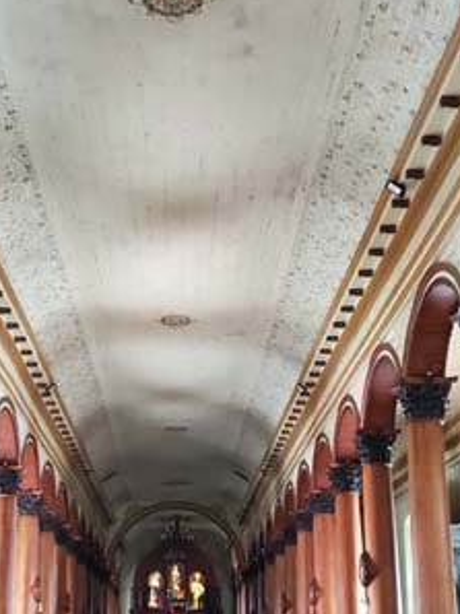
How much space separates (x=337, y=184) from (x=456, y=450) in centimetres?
891

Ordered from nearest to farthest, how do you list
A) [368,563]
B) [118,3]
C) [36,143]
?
[118,3], [36,143], [368,563]

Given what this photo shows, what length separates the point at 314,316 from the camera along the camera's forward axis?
14.8 metres

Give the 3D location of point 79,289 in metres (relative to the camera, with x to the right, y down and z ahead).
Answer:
(-1.99, -0.22, 14.27)

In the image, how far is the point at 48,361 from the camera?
16893 millimetres

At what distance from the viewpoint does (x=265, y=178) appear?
1107cm

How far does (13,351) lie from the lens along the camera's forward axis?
1507cm

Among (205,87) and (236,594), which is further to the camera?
(236,594)

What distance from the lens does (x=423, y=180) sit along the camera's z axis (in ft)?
33.1

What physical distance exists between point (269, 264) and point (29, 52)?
213 inches

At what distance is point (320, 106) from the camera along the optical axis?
958cm

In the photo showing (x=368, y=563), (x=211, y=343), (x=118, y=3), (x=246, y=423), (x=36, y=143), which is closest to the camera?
(x=118, y=3)

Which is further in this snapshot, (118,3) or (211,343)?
(211,343)

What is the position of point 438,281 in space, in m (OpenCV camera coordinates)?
(1.92, -0.23, 10.09)

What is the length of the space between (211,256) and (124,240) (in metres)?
1.17

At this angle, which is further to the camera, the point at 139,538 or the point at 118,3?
the point at 139,538

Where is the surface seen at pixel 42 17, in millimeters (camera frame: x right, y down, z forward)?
(-1405, -2153, 8235)

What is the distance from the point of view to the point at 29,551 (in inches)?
690

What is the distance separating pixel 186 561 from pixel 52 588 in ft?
57.4

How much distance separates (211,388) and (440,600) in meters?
10.1

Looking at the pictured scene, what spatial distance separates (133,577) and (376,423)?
2627cm

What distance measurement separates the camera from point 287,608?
862 inches

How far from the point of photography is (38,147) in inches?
404
